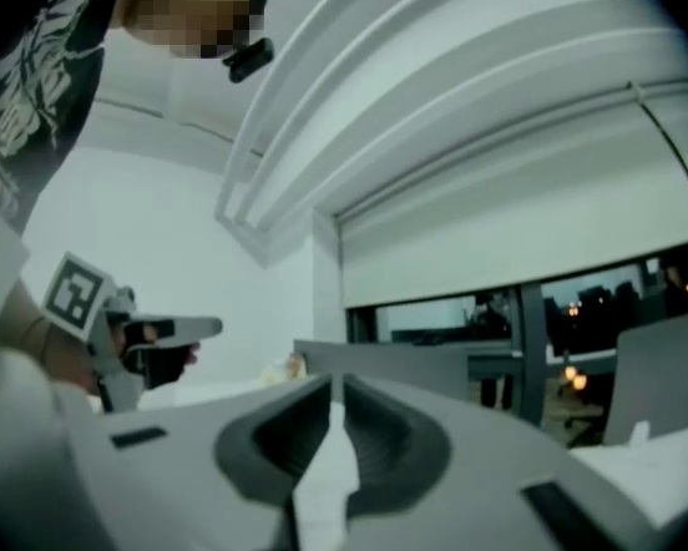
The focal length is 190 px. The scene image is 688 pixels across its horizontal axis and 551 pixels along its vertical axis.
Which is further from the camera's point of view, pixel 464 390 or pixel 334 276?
pixel 334 276

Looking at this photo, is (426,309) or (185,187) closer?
(426,309)

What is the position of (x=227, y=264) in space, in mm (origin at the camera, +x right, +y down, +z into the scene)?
(-999, -101, 1455)

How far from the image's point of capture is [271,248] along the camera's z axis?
163.9 cm

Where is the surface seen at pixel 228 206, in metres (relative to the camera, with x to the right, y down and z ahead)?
(-1.092, -0.677, 1.578)

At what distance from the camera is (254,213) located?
1725mm

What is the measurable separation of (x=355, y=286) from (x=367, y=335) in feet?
1.061

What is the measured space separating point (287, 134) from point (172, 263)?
124.6 cm

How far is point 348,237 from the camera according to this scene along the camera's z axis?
119.6 centimetres

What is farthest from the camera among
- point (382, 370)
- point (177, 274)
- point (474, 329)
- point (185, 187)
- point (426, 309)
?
point (185, 187)

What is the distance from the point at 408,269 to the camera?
85.5 centimetres

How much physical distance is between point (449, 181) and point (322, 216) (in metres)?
0.764

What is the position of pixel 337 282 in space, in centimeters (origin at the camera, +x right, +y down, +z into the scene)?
(-4.2, 4.2, 115.9)

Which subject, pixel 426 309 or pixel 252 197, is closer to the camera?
pixel 426 309

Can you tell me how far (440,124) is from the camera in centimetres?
60.1

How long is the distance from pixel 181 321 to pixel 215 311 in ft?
4.734

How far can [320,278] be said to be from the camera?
1.088m

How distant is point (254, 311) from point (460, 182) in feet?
5.492

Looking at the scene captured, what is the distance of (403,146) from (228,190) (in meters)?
1.181

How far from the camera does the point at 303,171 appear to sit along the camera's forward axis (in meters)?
1.107

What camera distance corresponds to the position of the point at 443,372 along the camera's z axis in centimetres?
40.2

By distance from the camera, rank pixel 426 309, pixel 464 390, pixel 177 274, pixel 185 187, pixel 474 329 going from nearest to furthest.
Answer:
1. pixel 464 390
2. pixel 474 329
3. pixel 426 309
4. pixel 177 274
5. pixel 185 187

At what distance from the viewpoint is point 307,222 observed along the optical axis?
118.2cm
